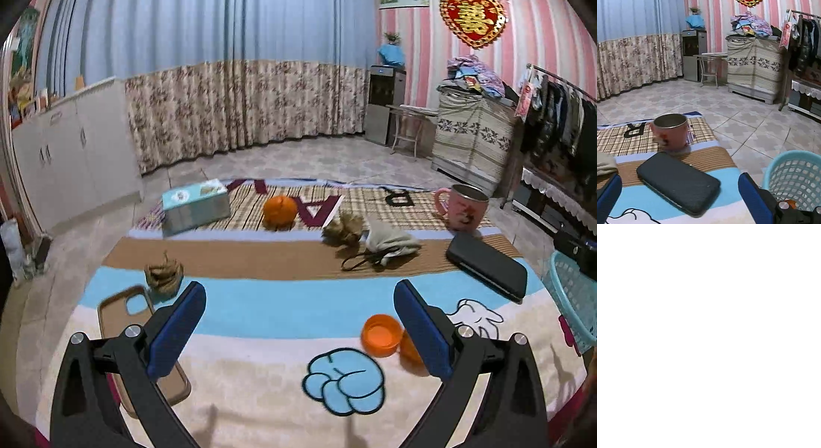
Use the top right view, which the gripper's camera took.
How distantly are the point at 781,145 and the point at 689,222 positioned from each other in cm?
120.7

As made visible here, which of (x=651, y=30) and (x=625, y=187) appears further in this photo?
(x=651, y=30)

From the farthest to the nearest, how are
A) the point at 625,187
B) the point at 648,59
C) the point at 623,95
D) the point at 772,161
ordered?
the point at 648,59 > the point at 623,95 > the point at 772,161 > the point at 625,187

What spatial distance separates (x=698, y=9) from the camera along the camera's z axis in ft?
8.272

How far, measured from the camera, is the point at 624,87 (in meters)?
2.278

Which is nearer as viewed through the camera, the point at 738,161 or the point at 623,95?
the point at 738,161

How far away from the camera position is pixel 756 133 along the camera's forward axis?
1.325 meters

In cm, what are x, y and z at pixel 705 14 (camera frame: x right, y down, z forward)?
(3.8, -194.6, 253.1)

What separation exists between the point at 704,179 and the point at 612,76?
245.6cm

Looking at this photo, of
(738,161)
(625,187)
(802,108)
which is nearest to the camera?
(625,187)

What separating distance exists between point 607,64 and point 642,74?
27.36 inches

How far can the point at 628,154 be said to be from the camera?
12.14 inches

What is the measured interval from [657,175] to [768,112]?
1728mm

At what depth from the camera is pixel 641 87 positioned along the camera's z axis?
2.569m

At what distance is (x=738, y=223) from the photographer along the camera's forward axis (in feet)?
0.610

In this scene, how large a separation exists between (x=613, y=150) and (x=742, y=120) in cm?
135.2

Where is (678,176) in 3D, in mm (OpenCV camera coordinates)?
(-53, 116, 249)

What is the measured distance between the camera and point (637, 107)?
5.770 ft

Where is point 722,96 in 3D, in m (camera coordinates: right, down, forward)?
(0.195, -0.228, 2.170)

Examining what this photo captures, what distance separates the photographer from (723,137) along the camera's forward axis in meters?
1.245

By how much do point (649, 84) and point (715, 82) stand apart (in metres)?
1.237

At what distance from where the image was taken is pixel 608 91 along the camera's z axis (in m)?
2.025
